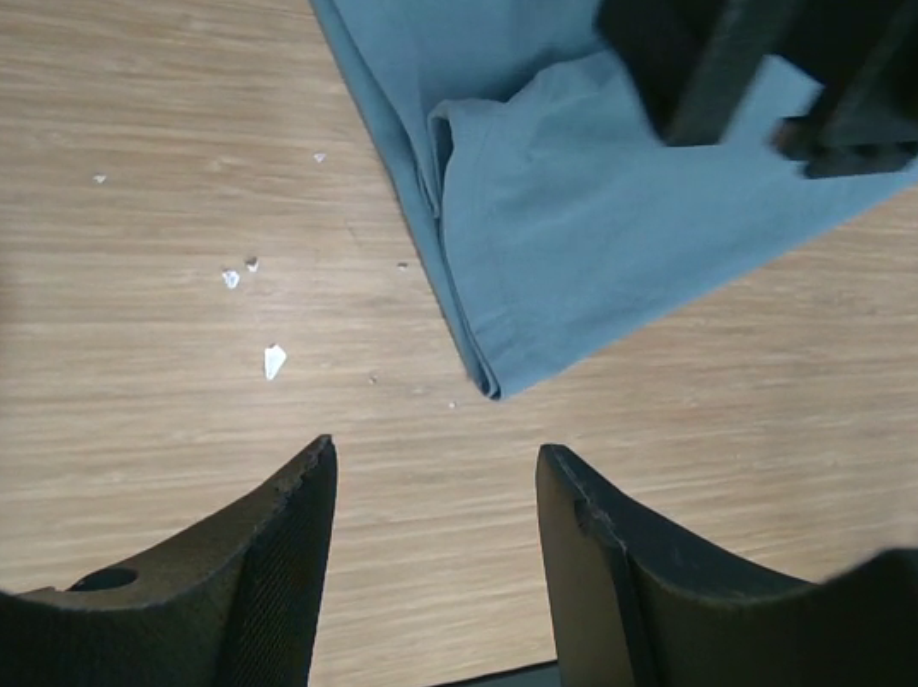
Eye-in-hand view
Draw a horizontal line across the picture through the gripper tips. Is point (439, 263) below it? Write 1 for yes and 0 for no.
0

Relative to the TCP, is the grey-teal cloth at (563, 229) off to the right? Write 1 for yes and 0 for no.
1

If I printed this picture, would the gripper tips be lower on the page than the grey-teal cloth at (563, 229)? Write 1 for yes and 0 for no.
1

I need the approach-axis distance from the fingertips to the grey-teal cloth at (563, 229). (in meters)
0.170 m

